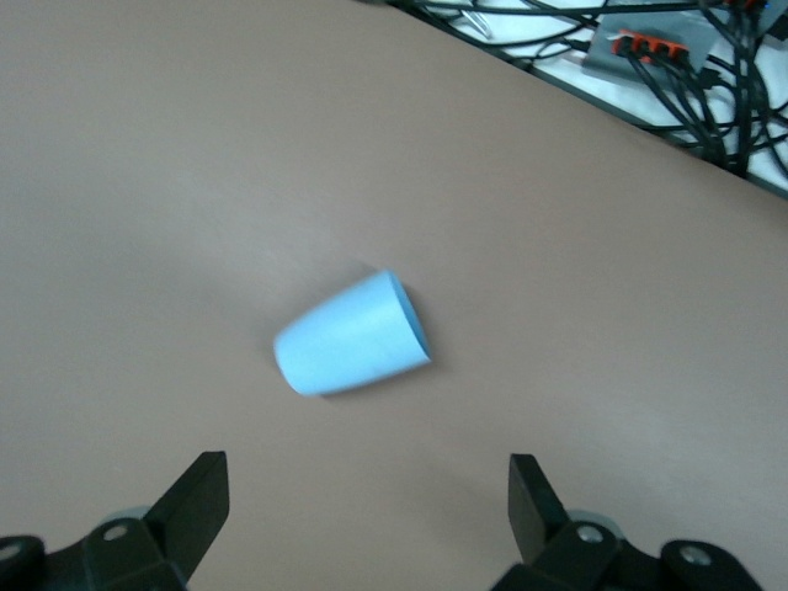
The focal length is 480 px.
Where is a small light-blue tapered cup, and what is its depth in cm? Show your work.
Position in the image: (362, 337)
Edges: (329, 299), (365, 383)
Apparent span = √((365 - 329)² + (383 - 299)²) = 91 px
Physical span ≈ 7.5 cm
Distance = focal length · physical span / apparent span = 480 · 7.5 / 91 = 39.6 cm
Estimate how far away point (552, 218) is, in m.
0.423
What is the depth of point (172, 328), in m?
0.426
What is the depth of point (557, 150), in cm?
43.0
